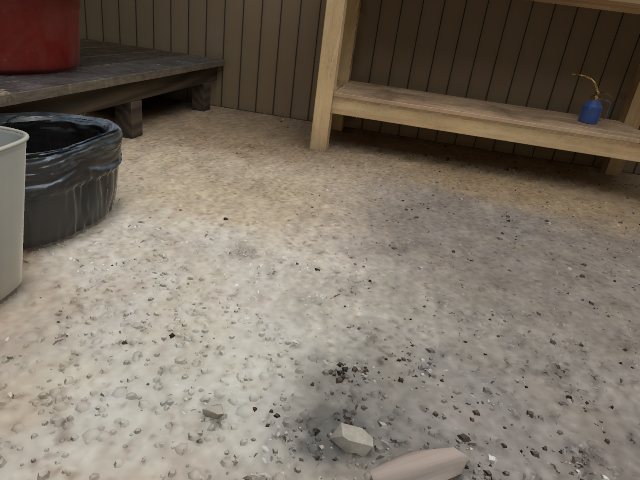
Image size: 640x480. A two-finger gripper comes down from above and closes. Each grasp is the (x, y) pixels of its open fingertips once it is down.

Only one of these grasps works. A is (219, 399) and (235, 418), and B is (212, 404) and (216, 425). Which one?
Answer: B

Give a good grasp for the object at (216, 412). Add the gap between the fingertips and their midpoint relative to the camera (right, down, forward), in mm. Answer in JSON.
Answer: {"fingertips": [[208, 405], [226, 424]], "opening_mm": 44, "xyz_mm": [-144, 243, 685]}

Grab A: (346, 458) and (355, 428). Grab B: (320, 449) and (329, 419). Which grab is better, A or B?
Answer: A

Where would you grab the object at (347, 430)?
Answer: [[338, 462], [359, 422]]

